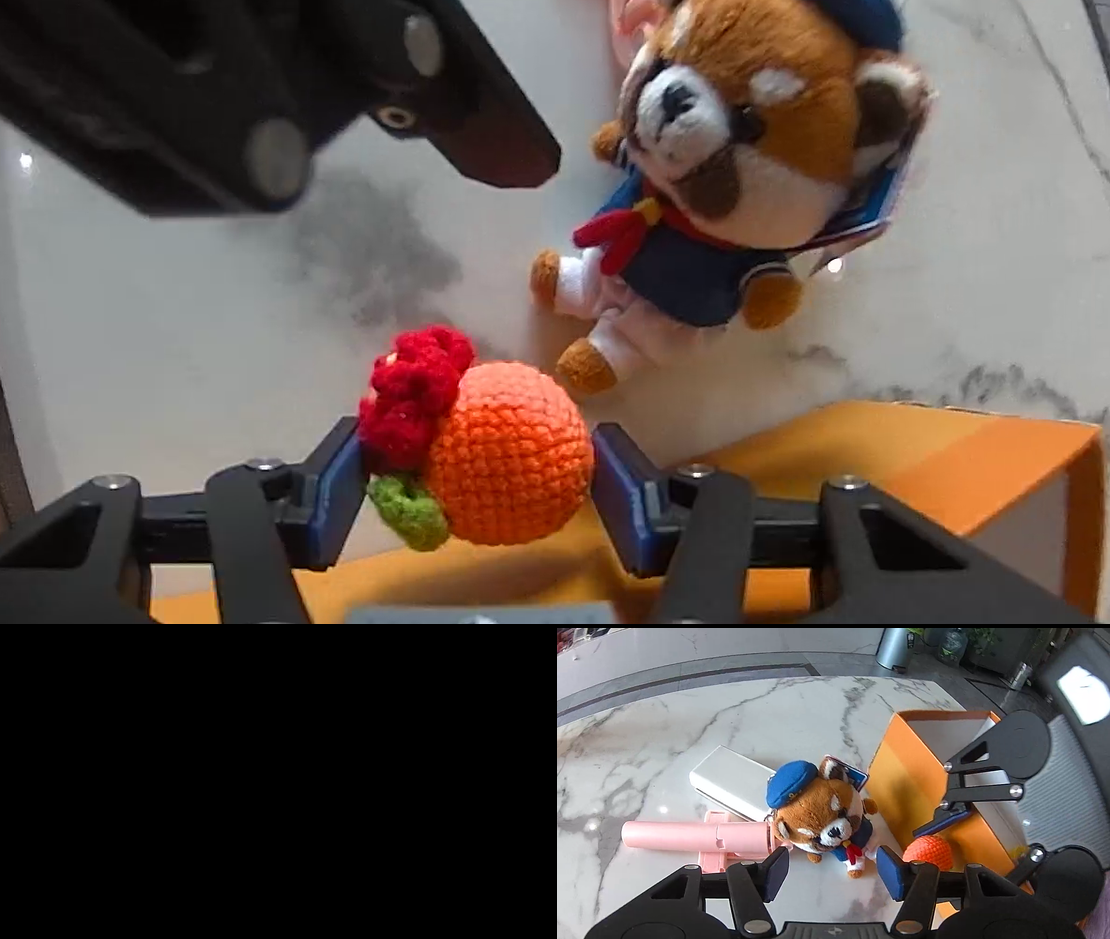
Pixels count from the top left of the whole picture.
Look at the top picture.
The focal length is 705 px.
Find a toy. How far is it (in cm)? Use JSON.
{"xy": [738, 156], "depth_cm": 15.5}
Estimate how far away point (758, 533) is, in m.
0.086
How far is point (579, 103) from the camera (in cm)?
23.7
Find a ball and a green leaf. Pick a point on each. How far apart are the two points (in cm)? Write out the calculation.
Ball: pixel (515, 450), depth ~ 12.3 cm
Green leaf: pixel (413, 512), depth ~ 12.5 cm
Difference in the image plane ~ 2.3 cm
Depth difference = 12.5 - 12.3 = 0.2 cm
Total distance = sqrt(difference in the image plane**2 + depth difference**2) = sqrt(2.3**2 + 0.2**2) = 2.3 cm
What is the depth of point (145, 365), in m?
0.208
